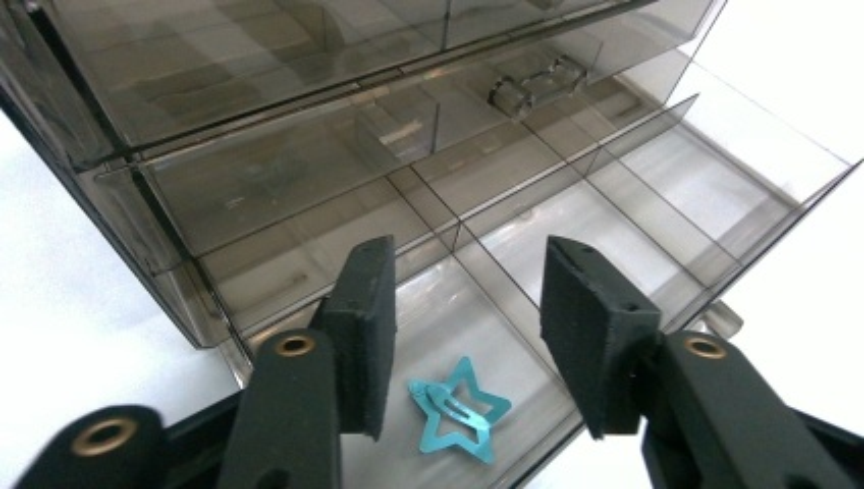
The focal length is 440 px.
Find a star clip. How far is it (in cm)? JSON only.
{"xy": [459, 416], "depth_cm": 12.1}
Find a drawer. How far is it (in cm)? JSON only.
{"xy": [630, 204], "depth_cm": 18.0}
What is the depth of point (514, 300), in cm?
14.7
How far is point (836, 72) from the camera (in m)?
0.268
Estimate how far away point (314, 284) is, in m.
0.142
